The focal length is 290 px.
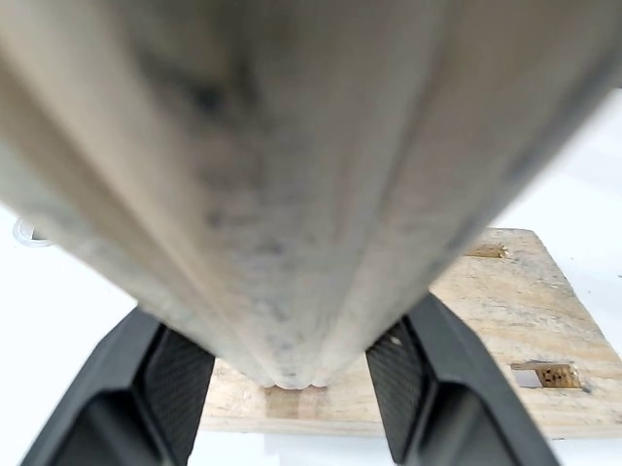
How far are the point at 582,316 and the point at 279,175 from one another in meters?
0.148

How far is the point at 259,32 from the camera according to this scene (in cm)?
2.9

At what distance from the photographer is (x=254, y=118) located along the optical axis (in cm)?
3.3

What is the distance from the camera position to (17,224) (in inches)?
8.70

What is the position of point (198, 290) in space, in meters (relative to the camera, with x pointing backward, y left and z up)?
(-0.052, 0.020, -0.008)

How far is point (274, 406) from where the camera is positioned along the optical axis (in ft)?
0.322

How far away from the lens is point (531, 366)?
0.106 metres

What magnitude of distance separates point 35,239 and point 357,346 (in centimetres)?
25.7

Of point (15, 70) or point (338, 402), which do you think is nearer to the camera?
point (15, 70)

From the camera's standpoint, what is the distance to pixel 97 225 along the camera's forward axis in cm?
4.0

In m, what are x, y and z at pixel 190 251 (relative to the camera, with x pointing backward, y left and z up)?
(-0.045, 0.018, -0.001)

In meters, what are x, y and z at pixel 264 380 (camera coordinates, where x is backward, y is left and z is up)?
(-0.090, 0.014, -0.041)

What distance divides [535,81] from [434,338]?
0.047 m

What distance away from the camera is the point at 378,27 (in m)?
0.029

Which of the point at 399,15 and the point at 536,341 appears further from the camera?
the point at 536,341

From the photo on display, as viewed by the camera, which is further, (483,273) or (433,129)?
(483,273)

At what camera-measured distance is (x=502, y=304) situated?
12.0cm

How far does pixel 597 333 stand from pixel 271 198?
149 millimetres

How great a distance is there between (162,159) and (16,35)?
0.020 meters

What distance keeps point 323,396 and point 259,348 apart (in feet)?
0.146

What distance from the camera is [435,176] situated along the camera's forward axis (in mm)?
38
